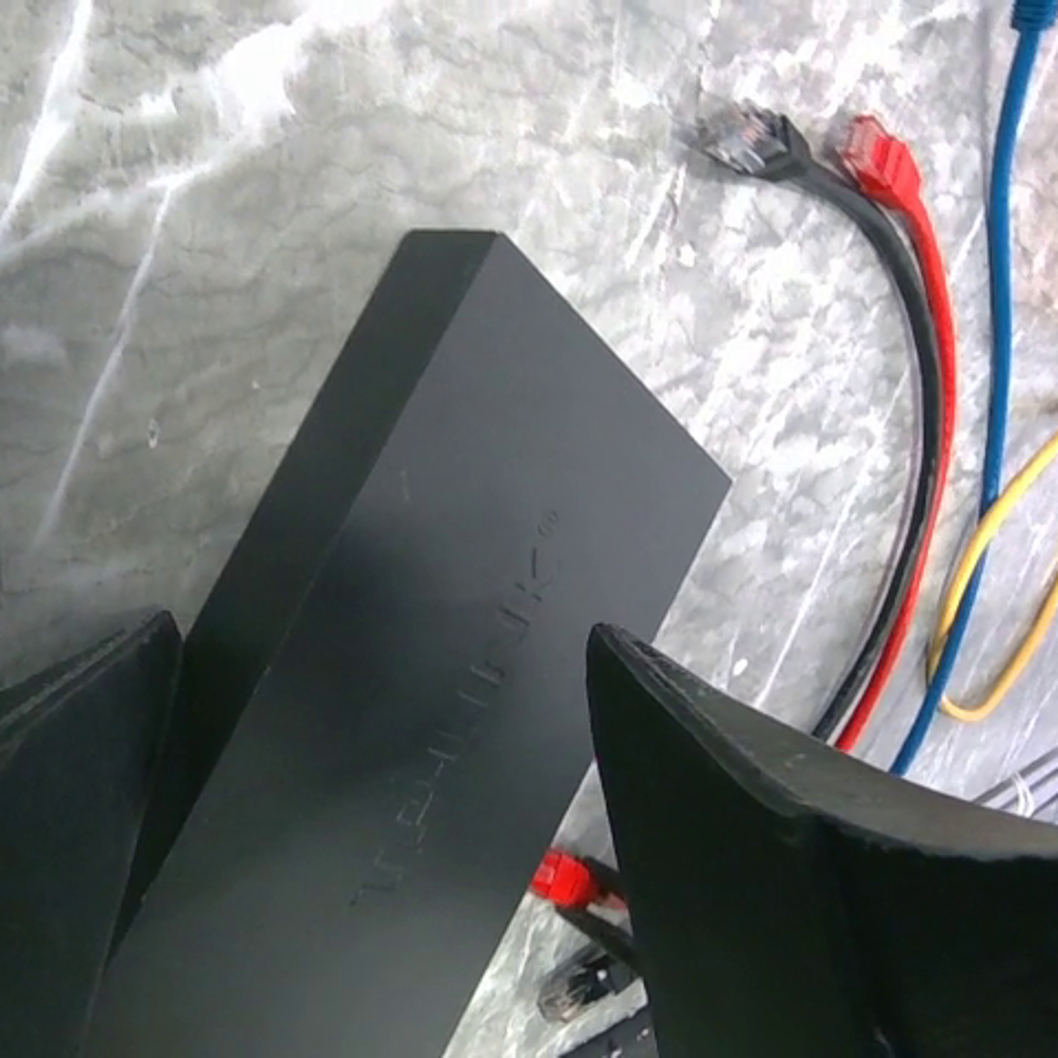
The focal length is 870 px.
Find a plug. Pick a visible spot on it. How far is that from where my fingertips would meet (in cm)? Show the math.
Where the fingertips would meet: pixel (374, 637), depth ≈ 14.9 cm
Plug: pixel (880, 164), depth ≈ 23.8 cm
Ahead = object depth - fingertip depth = 23.8 - 14.9 = 8.9 cm
Right of the fingertips ≈ 13.8 cm
Down from the fingertips ≈ -12.1 cm
Straight-line distance = √(ahead² + right² + down²) = √(8.9² + 13.8² + (-12.1)²) = 20.4 cm
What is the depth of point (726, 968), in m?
0.08
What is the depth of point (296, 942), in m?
0.16
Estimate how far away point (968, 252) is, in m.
0.31
